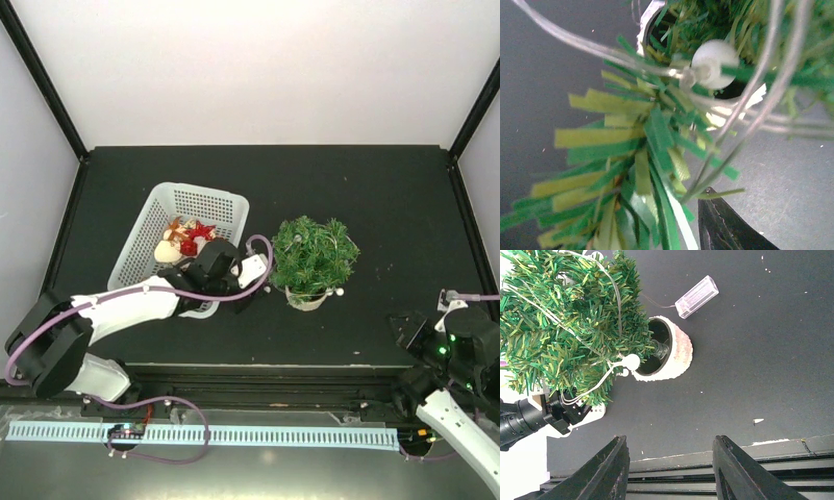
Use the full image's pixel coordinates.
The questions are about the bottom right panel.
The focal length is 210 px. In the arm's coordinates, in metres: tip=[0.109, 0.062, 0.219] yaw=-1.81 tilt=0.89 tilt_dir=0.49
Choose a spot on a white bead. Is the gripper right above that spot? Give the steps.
White bead: at (631, 361)
Going straight down, the gripper lands at: (779, 422)
Offset right in the picture ≈ -0.098 m
Offset up in the picture ≈ 0.066 m
Picture right, in the arm's axes = (cos(yaw), sin(yaw)) = (cos(-1.81), sin(-1.81)) = (-0.237, -0.972)
Picture up, in the arm's axes = (-sin(yaw), cos(yaw)) = (0.972, -0.237)
Move = offset right · picture right + offset up · picture up = -0.098 · (-0.237, -0.972) + 0.066 · (0.972, -0.237) = (0.087, 0.080) m
Goal = tip + move = (0.109, 0.062) + (0.087, 0.080) = (0.196, 0.142) m
Length of the move = √(0.087² + 0.080²) = 0.118 m
Lined up (within 0.02 m)? 0.118 ≥ 0.02, so no
